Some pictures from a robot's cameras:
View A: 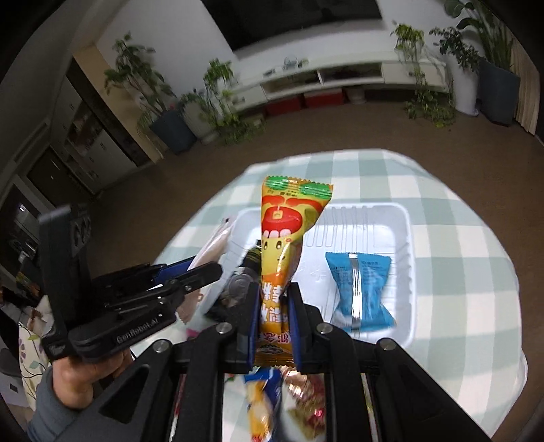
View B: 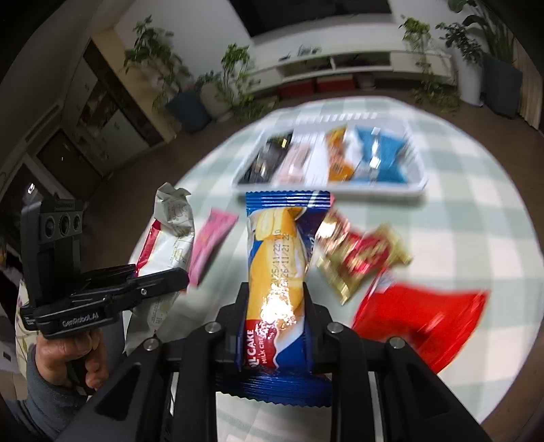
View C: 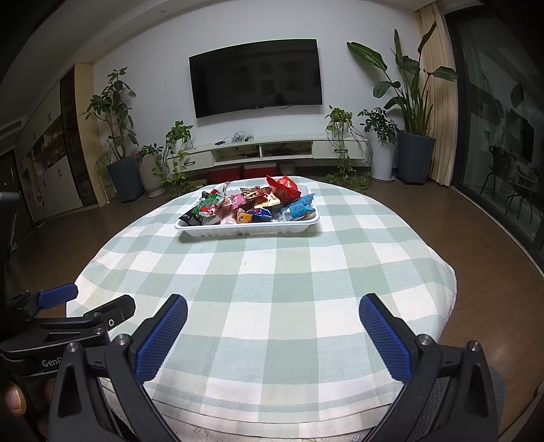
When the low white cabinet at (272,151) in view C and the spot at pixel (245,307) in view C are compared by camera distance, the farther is the low white cabinet at (272,151) in view C.
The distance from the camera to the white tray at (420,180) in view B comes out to eighteen centimetres.
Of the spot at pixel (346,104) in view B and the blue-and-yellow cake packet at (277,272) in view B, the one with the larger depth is the spot at pixel (346,104) in view B.
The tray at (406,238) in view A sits twenty-two centimetres from the camera.
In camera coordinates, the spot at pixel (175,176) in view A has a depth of one hundred eighty-seven centimetres.
